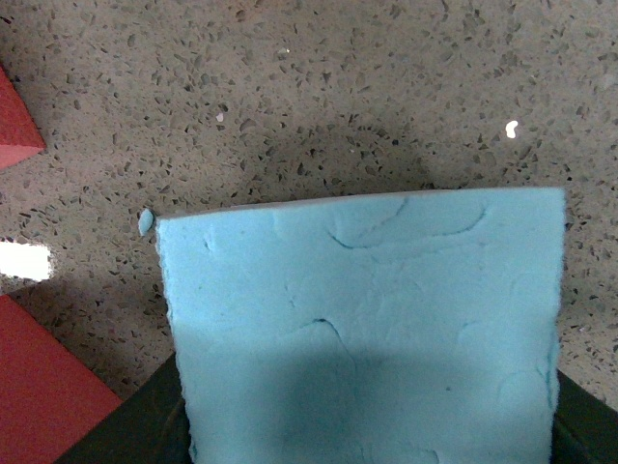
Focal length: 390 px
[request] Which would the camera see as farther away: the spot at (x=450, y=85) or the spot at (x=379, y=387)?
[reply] the spot at (x=450, y=85)
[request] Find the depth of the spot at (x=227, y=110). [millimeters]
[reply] 112 millimetres
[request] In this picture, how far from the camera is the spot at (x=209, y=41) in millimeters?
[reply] 110 millimetres
